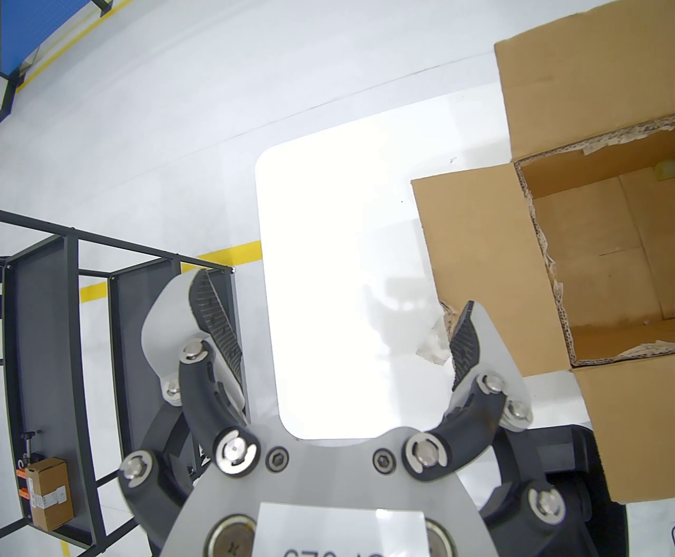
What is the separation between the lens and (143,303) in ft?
3.19

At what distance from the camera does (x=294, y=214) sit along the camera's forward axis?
50.9cm

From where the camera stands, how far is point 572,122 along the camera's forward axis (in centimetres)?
23.8

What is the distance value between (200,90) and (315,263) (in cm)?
163.9

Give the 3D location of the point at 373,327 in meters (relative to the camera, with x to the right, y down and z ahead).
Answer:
(0.081, 0.079, 0.447)

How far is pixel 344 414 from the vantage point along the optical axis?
443 mm

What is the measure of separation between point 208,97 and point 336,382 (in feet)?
5.73

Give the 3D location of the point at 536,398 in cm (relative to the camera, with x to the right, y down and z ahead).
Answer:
(32.3, 17.8, 37.2)

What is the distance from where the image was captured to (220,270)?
1182mm

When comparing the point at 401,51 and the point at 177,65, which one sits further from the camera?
the point at 177,65

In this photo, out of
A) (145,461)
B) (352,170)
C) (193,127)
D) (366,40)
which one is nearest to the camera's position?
(145,461)

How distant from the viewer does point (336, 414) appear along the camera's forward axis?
17.57 inches

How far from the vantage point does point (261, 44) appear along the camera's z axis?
4.486ft

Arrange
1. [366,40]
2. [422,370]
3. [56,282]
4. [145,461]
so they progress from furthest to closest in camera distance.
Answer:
1. [366,40]
2. [56,282]
3. [422,370]
4. [145,461]

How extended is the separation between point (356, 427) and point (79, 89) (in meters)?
3.04

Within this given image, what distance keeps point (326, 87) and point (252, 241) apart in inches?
33.87

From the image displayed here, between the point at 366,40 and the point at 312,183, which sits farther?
the point at 366,40

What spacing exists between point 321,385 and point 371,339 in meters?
0.12

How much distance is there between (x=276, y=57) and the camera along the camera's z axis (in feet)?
4.37

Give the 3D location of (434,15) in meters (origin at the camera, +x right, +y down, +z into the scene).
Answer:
(0.525, -1.319, 1.136)

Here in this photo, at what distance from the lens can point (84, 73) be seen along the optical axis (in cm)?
181.7

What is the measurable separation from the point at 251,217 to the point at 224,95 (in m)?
0.79

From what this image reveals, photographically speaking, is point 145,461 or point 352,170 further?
point 352,170
